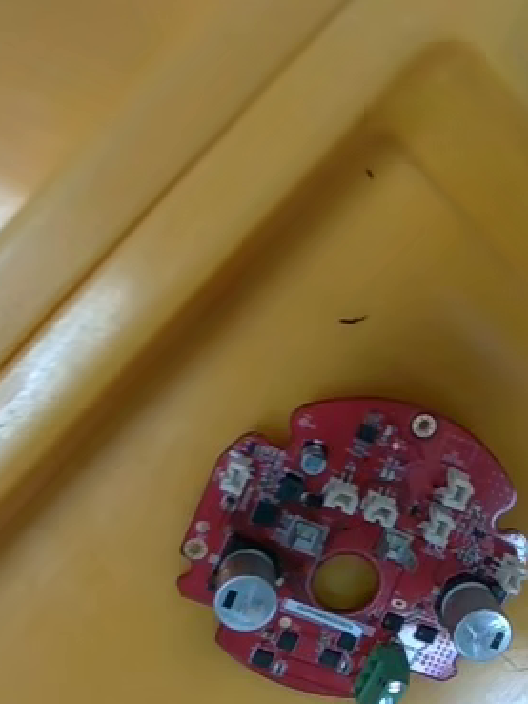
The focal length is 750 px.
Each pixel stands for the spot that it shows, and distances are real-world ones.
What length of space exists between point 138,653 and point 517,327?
0.463 ft

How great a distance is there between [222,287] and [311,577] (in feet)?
0.272

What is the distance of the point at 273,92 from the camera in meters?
0.133

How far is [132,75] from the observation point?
19.4cm

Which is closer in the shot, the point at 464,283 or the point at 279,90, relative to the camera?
the point at 279,90

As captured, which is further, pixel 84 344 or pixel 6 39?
pixel 6 39

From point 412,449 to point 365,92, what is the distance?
9.6cm

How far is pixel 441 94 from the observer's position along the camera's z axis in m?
0.158

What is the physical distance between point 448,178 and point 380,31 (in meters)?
0.070

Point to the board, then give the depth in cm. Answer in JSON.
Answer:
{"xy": [351, 563], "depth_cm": 20.8}

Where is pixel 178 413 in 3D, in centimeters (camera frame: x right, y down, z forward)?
(-2.3, 1.7, 20.3)

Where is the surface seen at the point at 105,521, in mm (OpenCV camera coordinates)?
(-43, 46, 205)

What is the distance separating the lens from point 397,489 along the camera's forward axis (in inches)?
7.77

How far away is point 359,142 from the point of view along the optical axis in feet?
0.652

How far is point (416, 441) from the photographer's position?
0.638 feet

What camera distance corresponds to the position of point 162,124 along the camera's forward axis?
13.3 cm

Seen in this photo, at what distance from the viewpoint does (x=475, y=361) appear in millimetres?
208
